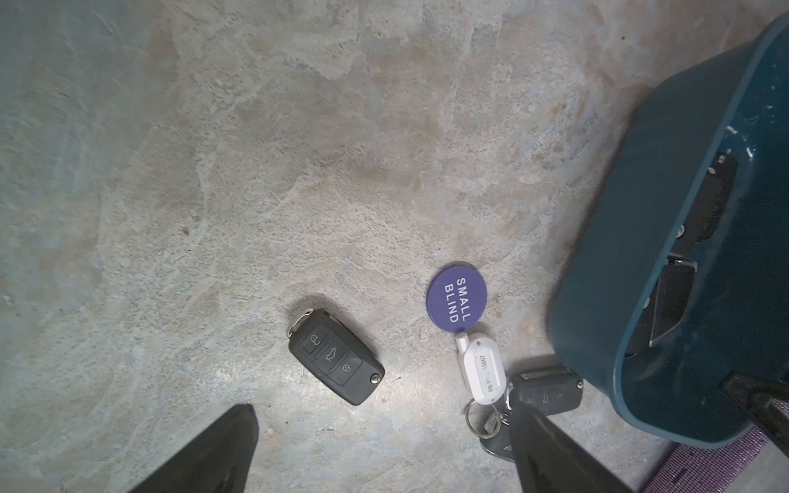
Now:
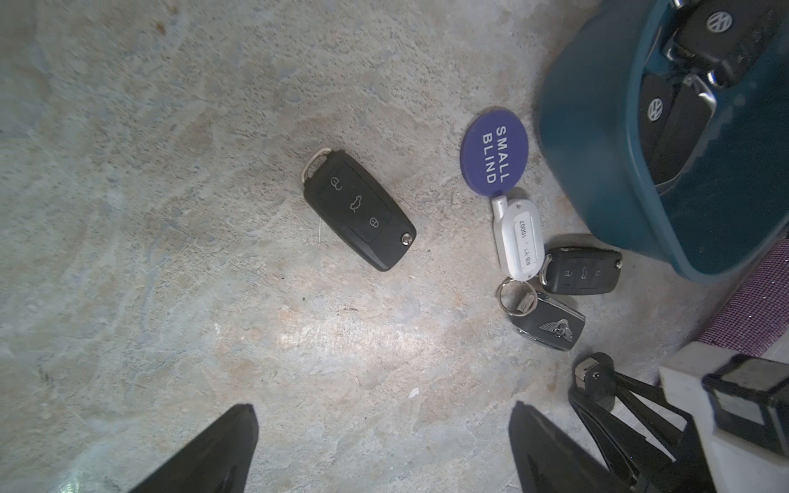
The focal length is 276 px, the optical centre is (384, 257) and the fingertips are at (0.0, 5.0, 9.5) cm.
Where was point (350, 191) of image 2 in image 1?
[326, 345]
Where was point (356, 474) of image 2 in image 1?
out of view
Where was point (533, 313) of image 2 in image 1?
[497, 436]
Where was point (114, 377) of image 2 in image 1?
[120, 492]
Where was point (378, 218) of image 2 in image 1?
[350, 364]
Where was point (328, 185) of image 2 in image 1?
[308, 341]
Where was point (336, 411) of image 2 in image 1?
out of view
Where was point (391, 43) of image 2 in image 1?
[365, 224]
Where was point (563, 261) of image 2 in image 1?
[524, 389]
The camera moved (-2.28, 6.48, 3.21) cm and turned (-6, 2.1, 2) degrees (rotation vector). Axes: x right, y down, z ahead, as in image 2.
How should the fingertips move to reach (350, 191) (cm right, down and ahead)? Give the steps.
Same point in image 1: (326, 345)
Lens distortion: small, but non-square pixels can throw off triangulation
Estimated depth ≈ 13.9 cm
Right of the camera ≈ -1.7 cm
Down from the camera ≈ -3.1 cm
Offset = (right, down, depth) − fingertips = (-1.7, -3.1, 13.9) − (0.0, 5.0, 9.5) = (-1.7, -8.1, 4.4) cm
Between the fingers? no
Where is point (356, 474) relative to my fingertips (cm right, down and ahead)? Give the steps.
Same point in image 1: out of view, so can't triangulate
Estimated depth ≈ 21.0 cm
Right of the camera ≈ -2.1 cm
Down from the camera ≈ 15.5 cm
Offset = (right, down, depth) − fingertips = (-2.1, 15.5, 21.0) − (0.0, 5.0, 9.5) = (-2.1, 10.5, 11.5) cm
Between the fingers? no
